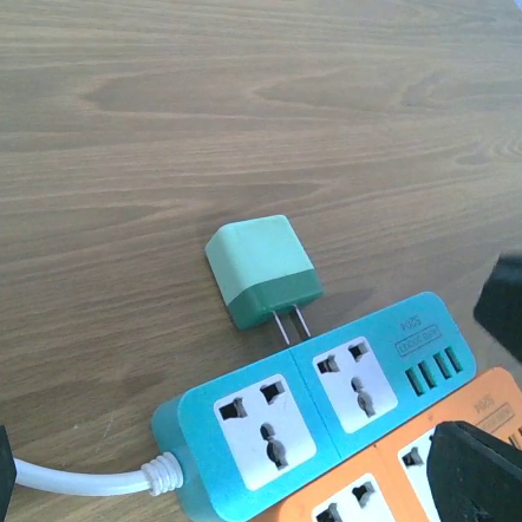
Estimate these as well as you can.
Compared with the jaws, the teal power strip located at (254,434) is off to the right.
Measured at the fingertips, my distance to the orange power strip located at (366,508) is 4.3 inches.
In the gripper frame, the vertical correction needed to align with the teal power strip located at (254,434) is 1.9 inches down.
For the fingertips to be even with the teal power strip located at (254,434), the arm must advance 2.3 inches.
